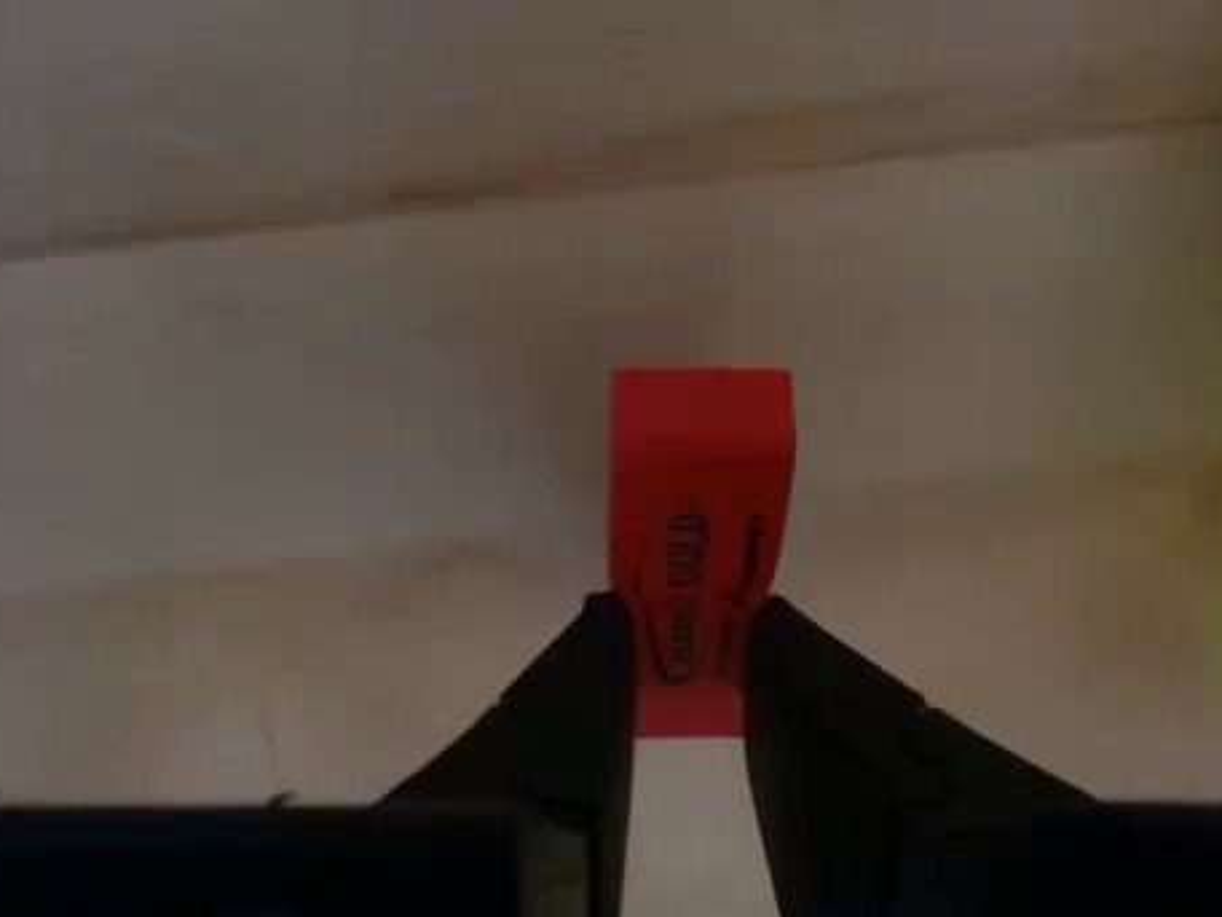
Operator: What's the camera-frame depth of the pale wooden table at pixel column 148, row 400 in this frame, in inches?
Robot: 4.1 inches.
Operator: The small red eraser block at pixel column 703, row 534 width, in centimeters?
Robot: 1.8 centimeters or so.
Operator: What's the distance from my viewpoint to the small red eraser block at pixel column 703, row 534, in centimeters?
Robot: Its depth is about 9.2 centimeters.
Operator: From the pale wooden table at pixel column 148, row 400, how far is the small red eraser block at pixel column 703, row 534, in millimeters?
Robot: Roughly 69 millimeters.
